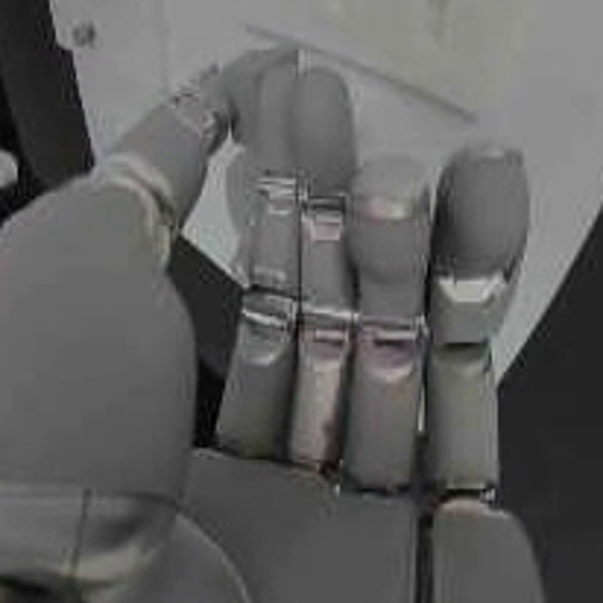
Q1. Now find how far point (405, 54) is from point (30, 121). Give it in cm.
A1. 58.4 cm

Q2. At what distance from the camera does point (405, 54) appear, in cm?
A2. 14.0 cm

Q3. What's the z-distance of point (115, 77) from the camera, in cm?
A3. 26.0 cm

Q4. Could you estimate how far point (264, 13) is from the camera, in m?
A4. 0.164 m

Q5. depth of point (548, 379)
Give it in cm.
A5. 18.0 cm

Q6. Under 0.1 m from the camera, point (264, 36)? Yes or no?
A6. no

